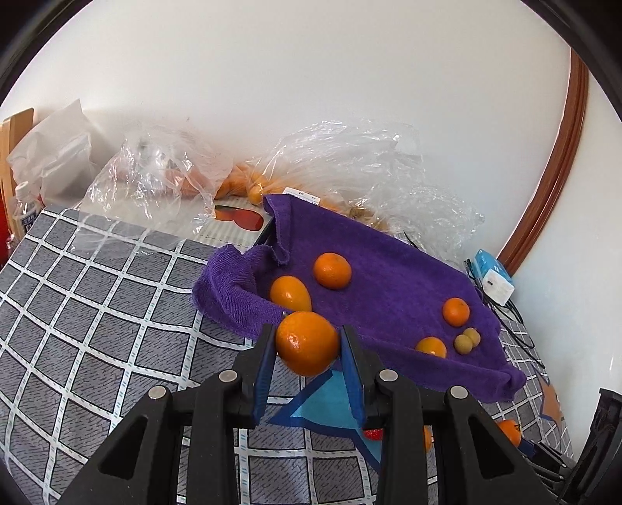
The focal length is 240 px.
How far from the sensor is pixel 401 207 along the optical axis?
0.39m

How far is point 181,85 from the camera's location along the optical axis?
294 millimetres

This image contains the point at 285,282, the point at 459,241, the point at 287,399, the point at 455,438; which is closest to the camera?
the point at 455,438

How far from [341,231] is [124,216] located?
0.28 m

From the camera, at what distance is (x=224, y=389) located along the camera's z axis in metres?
0.07

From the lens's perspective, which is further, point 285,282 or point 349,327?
point 285,282

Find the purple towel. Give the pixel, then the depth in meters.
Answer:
[388,280], 0.305 meters

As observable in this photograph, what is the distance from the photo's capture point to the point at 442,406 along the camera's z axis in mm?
61

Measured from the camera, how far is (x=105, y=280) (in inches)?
6.05

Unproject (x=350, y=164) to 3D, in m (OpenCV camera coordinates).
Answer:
(0.074, -0.178, 0.374)

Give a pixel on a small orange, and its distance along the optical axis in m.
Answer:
[306,342], 0.102 m

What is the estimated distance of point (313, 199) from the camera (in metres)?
0.34

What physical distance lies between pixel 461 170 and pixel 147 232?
1.881 ft

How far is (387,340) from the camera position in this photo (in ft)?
0.72

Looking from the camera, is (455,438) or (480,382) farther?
(480,382)

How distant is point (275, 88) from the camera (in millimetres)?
322

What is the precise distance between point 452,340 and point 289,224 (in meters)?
0.25

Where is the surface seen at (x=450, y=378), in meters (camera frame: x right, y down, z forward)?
(0.136, 0.103, 0.180)

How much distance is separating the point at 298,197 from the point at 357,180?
118 millimetres
